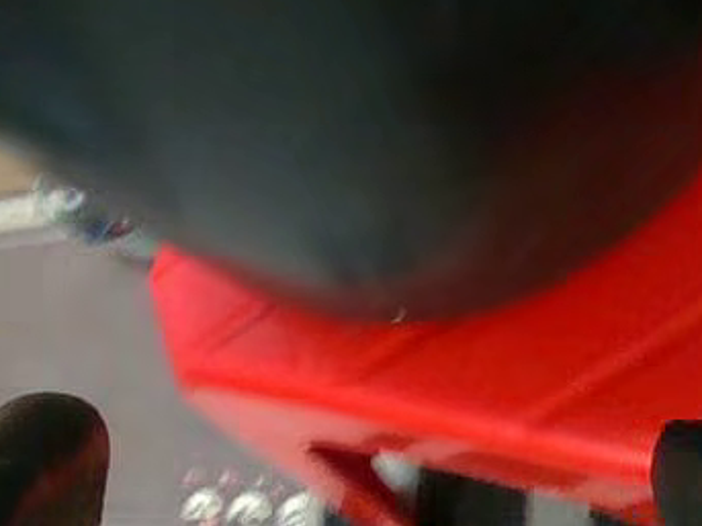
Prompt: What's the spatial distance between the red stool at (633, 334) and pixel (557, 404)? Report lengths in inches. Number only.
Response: 1.3

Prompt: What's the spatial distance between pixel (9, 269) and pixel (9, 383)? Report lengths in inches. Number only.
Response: 5.7

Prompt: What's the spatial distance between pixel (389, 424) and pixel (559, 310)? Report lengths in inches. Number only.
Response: 2.9

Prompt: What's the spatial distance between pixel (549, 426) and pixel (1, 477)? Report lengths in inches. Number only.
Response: 8.4

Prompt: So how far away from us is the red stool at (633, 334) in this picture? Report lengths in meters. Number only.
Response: 0.260

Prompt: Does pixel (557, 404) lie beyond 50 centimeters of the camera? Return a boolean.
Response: False

